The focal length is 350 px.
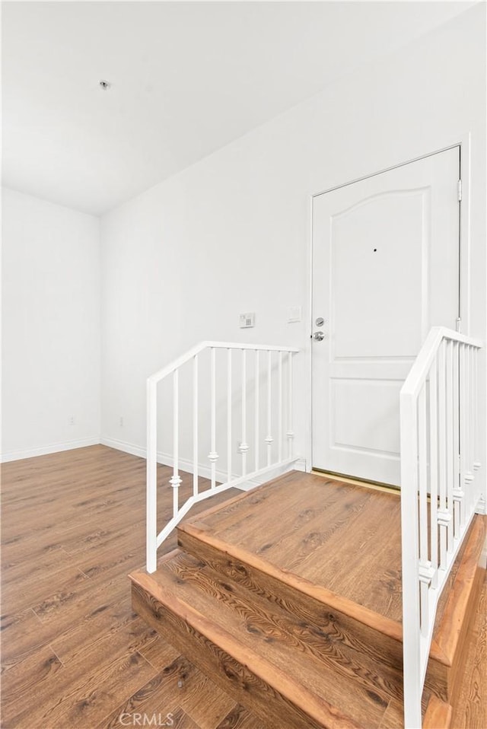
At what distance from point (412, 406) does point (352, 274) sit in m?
1.55

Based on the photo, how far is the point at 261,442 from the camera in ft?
8.64

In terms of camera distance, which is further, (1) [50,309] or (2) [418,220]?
(1) [50,309]

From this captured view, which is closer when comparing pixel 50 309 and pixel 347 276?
pixel 347 276

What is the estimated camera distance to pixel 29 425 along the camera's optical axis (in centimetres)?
378

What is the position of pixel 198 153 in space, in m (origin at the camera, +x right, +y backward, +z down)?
(-0.38, -3.00, -1.79)

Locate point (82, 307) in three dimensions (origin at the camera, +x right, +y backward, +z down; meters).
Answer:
(-1.94, -4.26, -0.68)

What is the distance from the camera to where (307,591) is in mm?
1193

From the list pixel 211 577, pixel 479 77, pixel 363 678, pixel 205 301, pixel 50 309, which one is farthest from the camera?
pixel 50 309

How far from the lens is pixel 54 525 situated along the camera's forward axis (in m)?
2.19

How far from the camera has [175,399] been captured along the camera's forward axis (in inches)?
60.4

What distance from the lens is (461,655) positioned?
3.46 feet

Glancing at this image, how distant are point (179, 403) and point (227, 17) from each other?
2638mm

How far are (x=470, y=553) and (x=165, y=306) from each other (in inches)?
116

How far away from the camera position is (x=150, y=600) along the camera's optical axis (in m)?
1.36

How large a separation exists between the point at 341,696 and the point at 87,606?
1.06 meters

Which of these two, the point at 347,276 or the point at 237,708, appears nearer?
the point at 237,708

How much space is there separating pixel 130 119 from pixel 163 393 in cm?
227

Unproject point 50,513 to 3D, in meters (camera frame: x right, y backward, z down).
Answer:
(-1.29, -2.36, 0.99)

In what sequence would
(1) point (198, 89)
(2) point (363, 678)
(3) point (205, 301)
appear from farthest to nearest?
(3) point (205, 301)
(1) point (198, 89)
(2) point (363, 678)

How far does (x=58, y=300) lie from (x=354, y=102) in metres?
3.48

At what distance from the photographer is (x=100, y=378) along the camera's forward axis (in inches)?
174

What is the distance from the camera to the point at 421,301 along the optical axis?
1.92m
